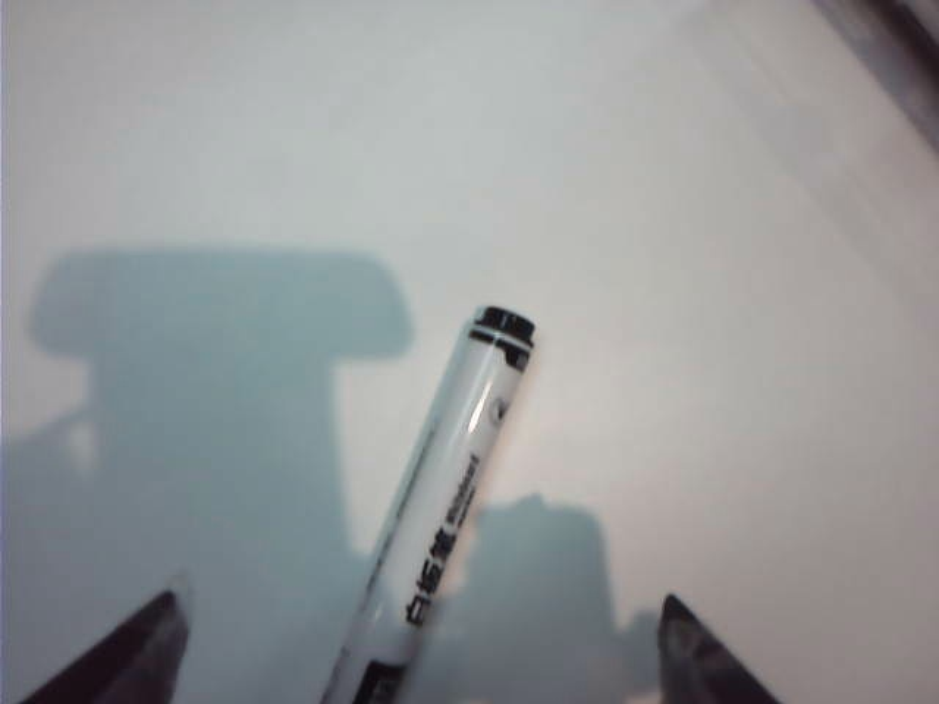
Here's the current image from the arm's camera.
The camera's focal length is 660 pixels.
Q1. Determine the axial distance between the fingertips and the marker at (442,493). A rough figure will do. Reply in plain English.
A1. 49 millimetres ahead.

